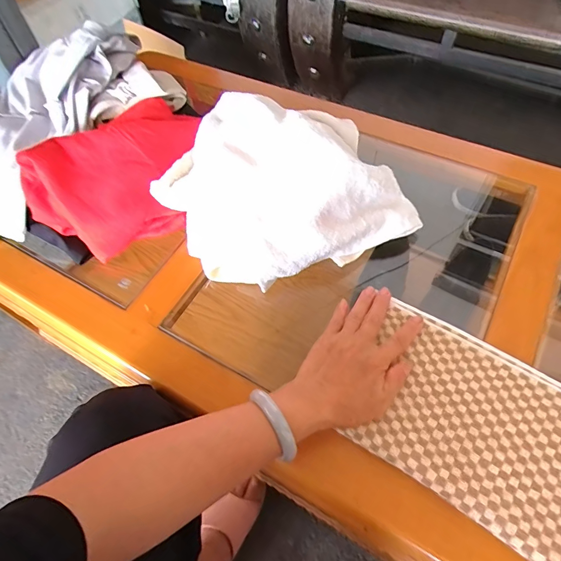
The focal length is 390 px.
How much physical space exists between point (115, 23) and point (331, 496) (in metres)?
1.542

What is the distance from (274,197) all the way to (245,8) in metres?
1.005

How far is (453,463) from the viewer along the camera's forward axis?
0.365 metres

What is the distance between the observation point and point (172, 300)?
0.512 m

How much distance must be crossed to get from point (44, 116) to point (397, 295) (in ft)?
2.362

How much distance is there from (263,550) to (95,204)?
0.622 metres

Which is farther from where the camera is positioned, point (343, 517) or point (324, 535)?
point (324, 535)

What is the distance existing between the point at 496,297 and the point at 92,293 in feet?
1.738

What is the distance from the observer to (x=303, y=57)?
3.869 ft

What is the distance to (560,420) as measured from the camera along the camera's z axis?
382 mm

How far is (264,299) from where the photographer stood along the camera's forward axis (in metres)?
0.858

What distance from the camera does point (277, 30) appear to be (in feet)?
3.779

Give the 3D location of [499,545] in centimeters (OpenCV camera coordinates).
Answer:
(19.9, 24.2, 35.4)

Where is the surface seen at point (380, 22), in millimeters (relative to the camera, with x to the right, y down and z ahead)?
(271, -701, 1056)

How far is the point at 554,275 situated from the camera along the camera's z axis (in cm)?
49.2

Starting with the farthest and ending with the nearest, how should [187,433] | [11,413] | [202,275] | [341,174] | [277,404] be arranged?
1. [11,413]
2. [202,275]
3. [341,174]
4. [277,404]
5. [187,433]

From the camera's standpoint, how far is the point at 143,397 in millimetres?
420

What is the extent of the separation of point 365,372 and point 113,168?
0.393m

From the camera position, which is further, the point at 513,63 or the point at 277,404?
the point at 513,63

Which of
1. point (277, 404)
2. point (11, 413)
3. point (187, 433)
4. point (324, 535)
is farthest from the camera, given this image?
point (11, 413)

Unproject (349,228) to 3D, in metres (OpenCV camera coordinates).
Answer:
(0.086, -0.064, 0.482)

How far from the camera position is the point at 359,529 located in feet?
1.259

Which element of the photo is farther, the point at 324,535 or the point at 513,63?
the point at 513,63
